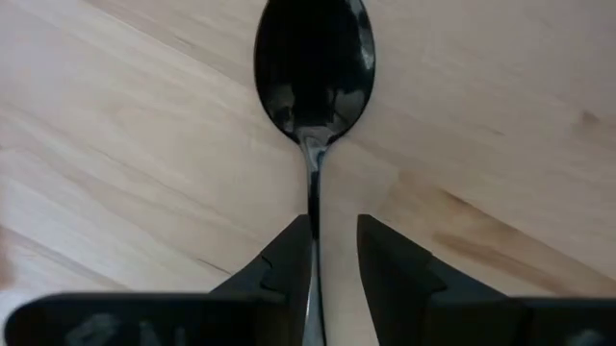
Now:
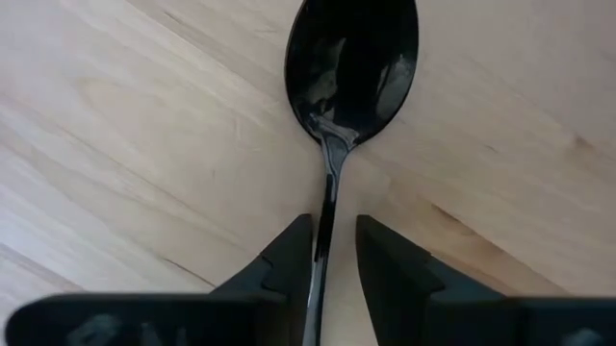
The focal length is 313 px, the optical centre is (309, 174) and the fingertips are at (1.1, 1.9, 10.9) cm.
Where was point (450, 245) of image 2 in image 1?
[462, 228]
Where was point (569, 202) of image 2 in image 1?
[580, 178]
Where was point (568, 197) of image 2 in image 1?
[579, 173]
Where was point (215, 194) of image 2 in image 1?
[232, 195]
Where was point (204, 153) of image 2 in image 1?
[219, 159]
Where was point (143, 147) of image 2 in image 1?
[167, 159]
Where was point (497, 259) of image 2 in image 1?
[512, 239]
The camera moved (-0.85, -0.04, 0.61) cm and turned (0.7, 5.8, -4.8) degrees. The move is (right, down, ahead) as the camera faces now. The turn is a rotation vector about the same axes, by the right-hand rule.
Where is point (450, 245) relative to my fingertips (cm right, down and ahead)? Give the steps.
Same point in image 1: (462, 228)
Lens distortion: small
With the camera's turn undone = (462, 228) rotated by (-0.7, -5.8, 4.8) degrees = (420, 240)
Disparity in x = 420 - 450 = -30 px
Pixels from centre = 420 - 309 = 111 px
Depth = (focal length * move right - pixels from centre * move ahead) / disparity = (313 * (-0.85) - 111 * 0.61) / (-30) = (-266.05 - 67.71) / (-30) = -333.76 / (-30) = 11.1 cm
Right of the camera = (x - centre x) * depth / focal length = (450 - 309) * 11.1 / 313 = 5.0 cm
Down from the camera = (y - centre y) * depth / focal length = (245 - 174) * 11.1 / 313 = 2.5 cm
From the fingertips = (right, down, depth) - fingertips = (5.0, 2.5, 11.1) - (1.1, 1.9, 10.9) = (3.9, 0.6, 0.2) cm
Between the fingers? maybe
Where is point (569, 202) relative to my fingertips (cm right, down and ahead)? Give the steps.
Same point in image 1: (580, 178)
Lens distortion: small
With the camera's turn undone = (580, 178) rotated by (-0.7, -5.8, 4.8) degrees = (528, 201)
Disparity in x = 528 - 569 = -41 px
Pixels from centre = 528 - 309 = 219 px
Depth = (focal length * move right - pixels from centre * move ahead) / disparity = (313 * (-0.85) - 219 * 0.61) / (-41) = (-266.05 - 133.59) / (-41) = -399.64 / (-41) = 9.7 cm
Right of the camera = (x - centre x) * depth / focal length = (569 - 309) * 9.7 / 313 = 8.1 cm
Down from the camera = (y - centre y) * depth / focal length = (202 - 174) * 9.7 / 313 = 0.9 cm
From the fingertips = (right, down, depth) - fingertips = (8.1, 0.9, 9.7) - (1.1, 1.9, 10.9) = (7.0, -1.0, -1.2) cm
Between the fingers? no
